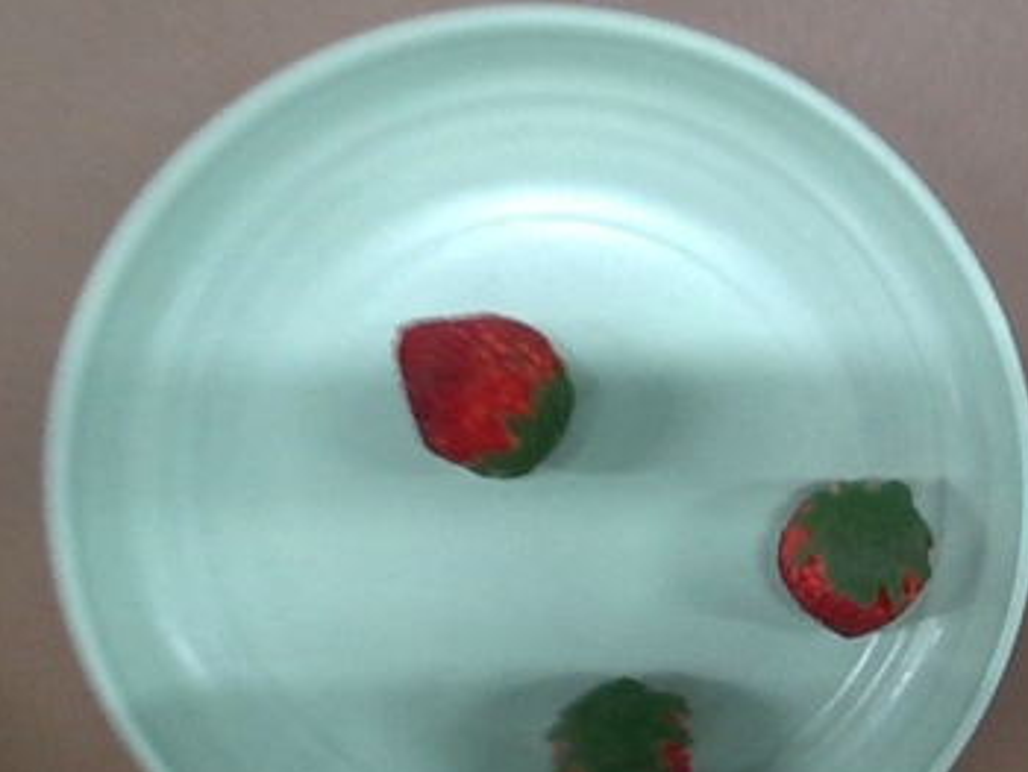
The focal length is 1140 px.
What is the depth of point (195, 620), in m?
0.243
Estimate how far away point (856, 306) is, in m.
0.238
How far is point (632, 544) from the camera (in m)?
0.250
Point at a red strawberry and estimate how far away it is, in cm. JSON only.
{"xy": [486, 383], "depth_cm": 21.9}
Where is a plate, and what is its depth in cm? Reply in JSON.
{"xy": [336, 632], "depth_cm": 25.1}
